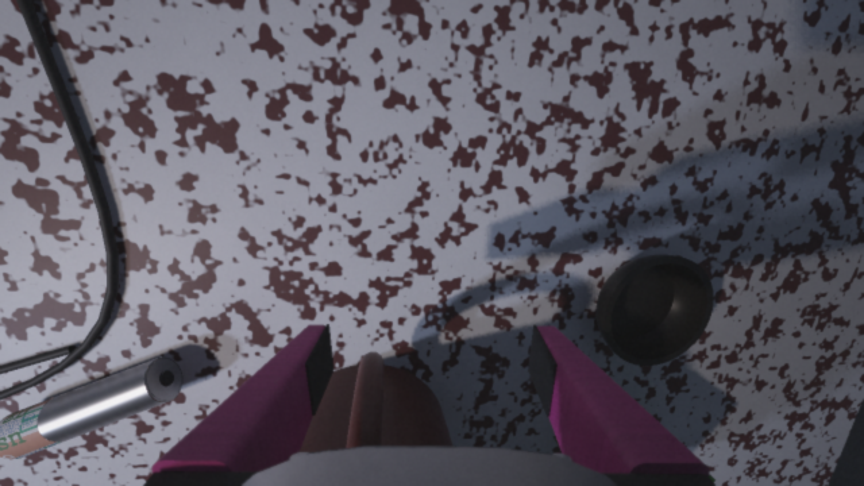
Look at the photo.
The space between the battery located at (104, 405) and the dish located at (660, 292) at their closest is 8.4 in.
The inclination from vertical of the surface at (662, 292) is 90°.
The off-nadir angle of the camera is 15°.
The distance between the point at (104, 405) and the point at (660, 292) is 11.0 in.
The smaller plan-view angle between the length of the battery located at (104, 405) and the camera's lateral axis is 20°.
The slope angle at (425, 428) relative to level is 86°.
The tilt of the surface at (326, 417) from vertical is 4°.
